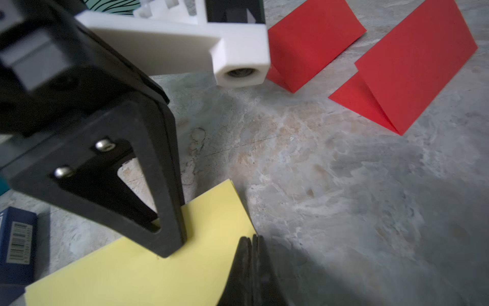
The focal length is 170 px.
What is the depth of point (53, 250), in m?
0.123
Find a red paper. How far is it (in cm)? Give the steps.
Location: (314, 33)
Endpoints: (286, 16), (327, 64)
Apparent size = sqrt((327 - 286)^2 + (64 - 16)^2) = 63 px
True size: about 5.9 cm
Distance from the camera = focal length * true size / apparent size = 170 * 5.9 / 63 = 15.9 cm
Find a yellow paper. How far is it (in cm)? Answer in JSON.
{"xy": [121, 275], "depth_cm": 9.3}
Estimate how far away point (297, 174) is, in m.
0.115
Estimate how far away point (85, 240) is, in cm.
12.3
